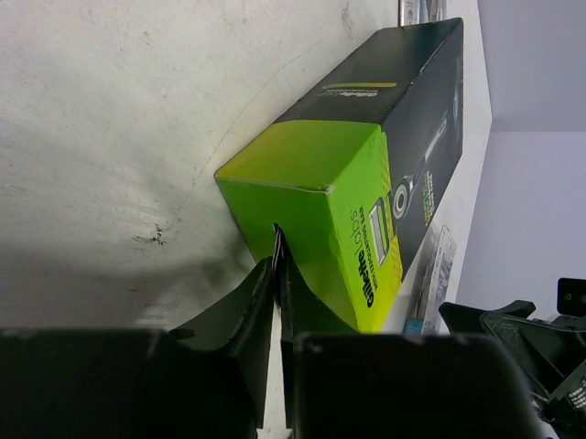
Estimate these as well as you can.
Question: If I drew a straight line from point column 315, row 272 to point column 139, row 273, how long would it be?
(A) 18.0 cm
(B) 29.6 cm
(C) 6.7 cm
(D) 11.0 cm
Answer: (C) 6.7 cm

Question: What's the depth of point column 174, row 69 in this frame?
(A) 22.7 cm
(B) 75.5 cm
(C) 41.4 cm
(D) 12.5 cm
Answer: (D) 12.5 cm

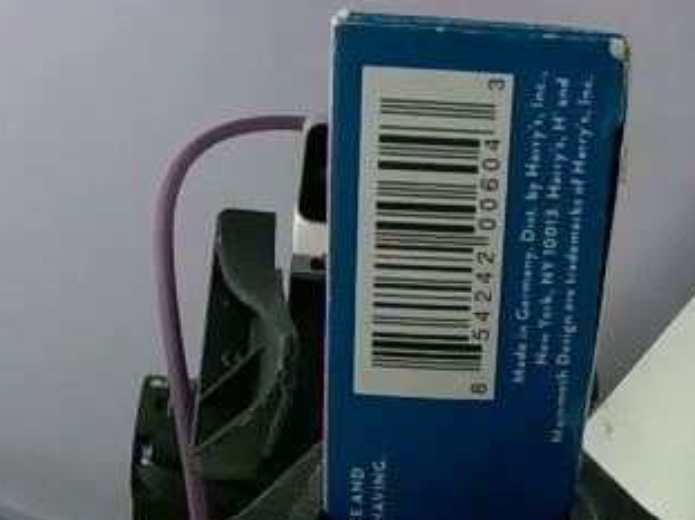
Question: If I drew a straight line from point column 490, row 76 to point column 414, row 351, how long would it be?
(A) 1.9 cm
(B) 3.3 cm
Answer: (B) 3.3 cm

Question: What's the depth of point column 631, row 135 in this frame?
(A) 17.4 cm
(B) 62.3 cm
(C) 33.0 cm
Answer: (B) 62.3 cm

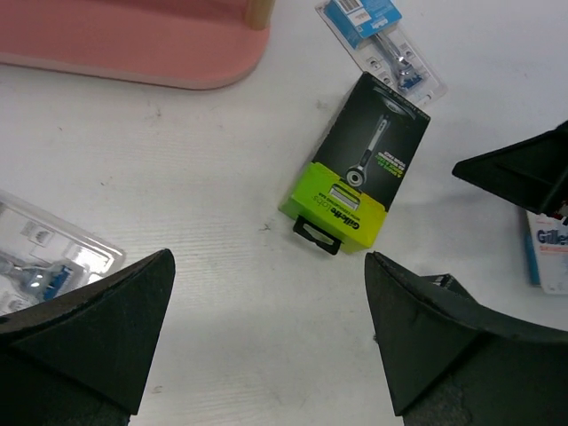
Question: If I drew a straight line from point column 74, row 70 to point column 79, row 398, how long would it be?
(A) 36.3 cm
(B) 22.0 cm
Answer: (A) 36.3 cm

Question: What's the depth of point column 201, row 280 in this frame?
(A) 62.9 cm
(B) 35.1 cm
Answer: (B) 35.1 cm

